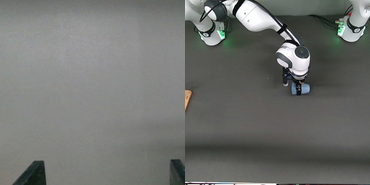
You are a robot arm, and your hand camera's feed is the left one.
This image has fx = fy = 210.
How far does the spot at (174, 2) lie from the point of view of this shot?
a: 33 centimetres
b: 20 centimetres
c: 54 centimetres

c

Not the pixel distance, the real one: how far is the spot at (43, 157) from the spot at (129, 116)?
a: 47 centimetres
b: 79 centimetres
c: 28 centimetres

c

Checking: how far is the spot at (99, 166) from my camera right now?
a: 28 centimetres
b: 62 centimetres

b

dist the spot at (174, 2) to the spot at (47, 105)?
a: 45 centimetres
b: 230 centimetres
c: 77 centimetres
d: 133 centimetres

a

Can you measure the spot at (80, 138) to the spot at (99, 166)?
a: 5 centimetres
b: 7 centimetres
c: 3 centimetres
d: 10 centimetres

d

